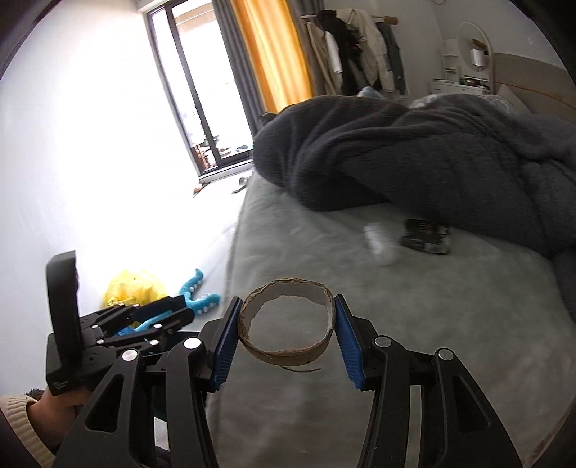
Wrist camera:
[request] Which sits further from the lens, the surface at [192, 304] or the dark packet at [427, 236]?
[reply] The surface at [192, 304], it's more distant.
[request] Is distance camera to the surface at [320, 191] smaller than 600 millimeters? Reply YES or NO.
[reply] YES
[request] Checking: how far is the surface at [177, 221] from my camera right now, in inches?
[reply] The camera is 65.2 inches from the surface at [177, 221].
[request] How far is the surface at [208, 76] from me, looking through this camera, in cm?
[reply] I'd estimate 167.2 centimeters.
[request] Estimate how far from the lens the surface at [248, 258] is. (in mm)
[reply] The depth is 333 millimeters.
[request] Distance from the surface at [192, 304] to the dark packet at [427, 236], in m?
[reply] About 0.856 meters.
